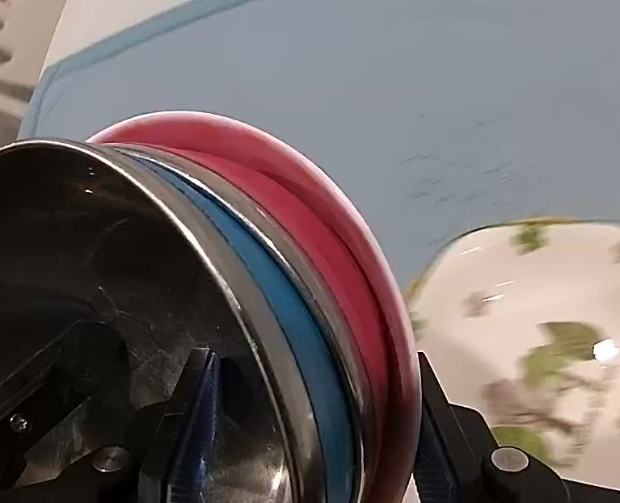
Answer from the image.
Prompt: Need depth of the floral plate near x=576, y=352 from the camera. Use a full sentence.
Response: Measured from the camera, the floral plate near x=576, y=352 is 0.222 meters away.

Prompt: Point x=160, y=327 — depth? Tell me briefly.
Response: The image puts point x=160, y=327 at a depth of 0.136 meters.

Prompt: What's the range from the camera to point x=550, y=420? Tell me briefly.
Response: The z-distance from the camera to point x=550, y=420 is 0.219 meters.

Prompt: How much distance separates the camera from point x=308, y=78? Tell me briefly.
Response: The depth of point x=308, y=78 is 0.360 meters.

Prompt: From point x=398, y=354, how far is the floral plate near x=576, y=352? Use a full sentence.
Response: The distance from point x=398, y=354 to the floral plate near x=576, y=352 is 0.168 meters.

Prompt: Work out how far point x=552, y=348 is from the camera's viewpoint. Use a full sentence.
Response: In this image, the depth of point x=552, y=348 is roughly 0.228 meters.

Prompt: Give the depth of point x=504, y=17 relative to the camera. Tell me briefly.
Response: The camera sees point x=504, y=17 at a depth of 0.319 meters.

